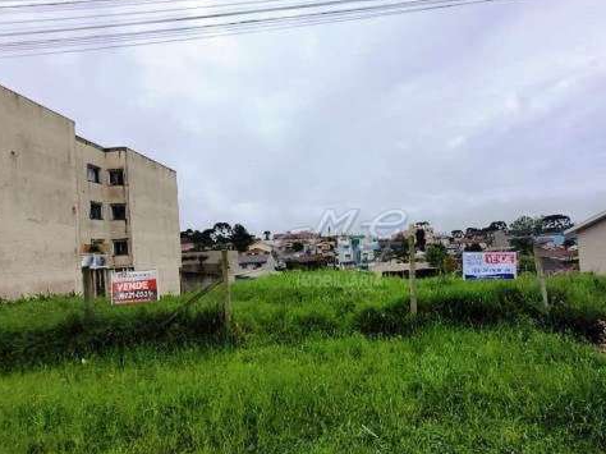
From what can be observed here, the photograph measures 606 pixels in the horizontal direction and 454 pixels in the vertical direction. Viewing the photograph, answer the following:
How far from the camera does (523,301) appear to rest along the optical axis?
5.69 meters

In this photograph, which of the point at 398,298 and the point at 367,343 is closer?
the point at 367,343

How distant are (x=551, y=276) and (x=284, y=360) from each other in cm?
565

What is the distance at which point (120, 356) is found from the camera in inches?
224

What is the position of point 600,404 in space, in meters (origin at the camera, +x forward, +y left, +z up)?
(2.99, -2.60, -1.55)

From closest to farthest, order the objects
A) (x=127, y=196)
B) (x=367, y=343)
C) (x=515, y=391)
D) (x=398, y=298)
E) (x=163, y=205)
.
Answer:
(x=515, y=391)
(x=367, y=343)
(x=398, y=298)
(x=127, y=196)
(x=163, y=205)

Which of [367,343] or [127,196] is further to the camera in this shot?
[127,196]

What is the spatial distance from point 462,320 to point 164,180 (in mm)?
33387

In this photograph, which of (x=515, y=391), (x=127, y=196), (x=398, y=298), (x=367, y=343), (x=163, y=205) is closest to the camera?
(x=515, y=391)

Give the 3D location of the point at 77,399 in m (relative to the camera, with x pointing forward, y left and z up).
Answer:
(4.13, 2.34, -1.82)

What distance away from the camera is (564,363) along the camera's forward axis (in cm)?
399

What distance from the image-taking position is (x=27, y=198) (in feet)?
67.5

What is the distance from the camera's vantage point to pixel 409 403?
3.42 meters

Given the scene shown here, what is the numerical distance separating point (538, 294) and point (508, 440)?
12.2 ft

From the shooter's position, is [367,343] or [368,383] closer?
[368,383]

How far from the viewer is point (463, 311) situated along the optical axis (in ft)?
19.3

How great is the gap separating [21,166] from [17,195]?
1.56 meters

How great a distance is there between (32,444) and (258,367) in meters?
2.18

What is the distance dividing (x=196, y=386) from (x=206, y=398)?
32 centimetres

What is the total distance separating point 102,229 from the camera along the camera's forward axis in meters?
28.1

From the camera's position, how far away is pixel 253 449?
9.75 feet

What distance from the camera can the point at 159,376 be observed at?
4.72m

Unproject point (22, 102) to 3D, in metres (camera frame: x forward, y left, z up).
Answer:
(21.28, 14.06, 6.16)
